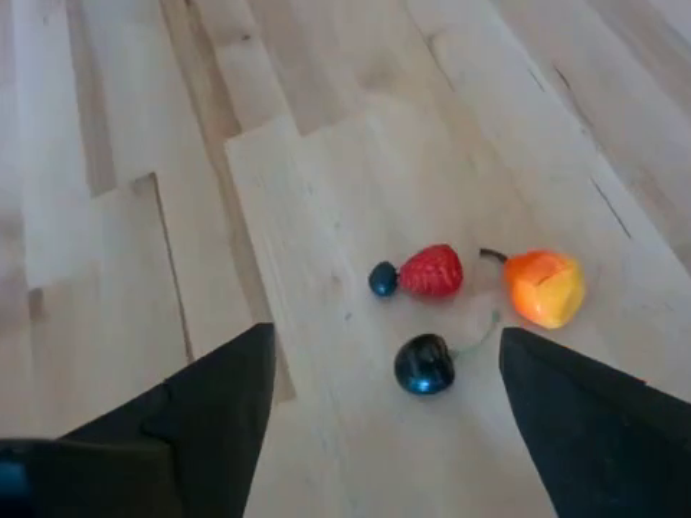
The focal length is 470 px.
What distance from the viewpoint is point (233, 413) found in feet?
0.258

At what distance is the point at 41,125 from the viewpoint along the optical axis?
313 millimetres

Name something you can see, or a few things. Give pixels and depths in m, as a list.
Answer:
- dark cherry (425, 364): 0.186 m

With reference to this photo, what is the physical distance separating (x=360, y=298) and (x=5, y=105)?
0.981 feet

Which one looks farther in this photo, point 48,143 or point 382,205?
point 48,143

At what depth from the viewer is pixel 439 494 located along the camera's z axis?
0.183 metres

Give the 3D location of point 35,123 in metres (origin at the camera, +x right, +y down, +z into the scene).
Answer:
(-0.211, -0.092, 0.314)

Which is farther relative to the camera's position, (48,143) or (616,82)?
(48,143)

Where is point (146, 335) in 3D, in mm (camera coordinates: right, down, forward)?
(-101, 39, 236)

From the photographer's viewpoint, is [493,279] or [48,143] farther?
[48,143]

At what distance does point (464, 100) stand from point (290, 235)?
0.120 m

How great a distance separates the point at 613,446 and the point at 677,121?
0.720 ft

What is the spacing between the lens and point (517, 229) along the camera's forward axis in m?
0.219

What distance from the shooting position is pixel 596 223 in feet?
0.697

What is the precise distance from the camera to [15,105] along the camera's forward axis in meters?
0.326

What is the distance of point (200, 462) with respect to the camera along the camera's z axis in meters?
0.067

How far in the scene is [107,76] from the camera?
0.318 metres

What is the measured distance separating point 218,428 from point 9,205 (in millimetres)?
296
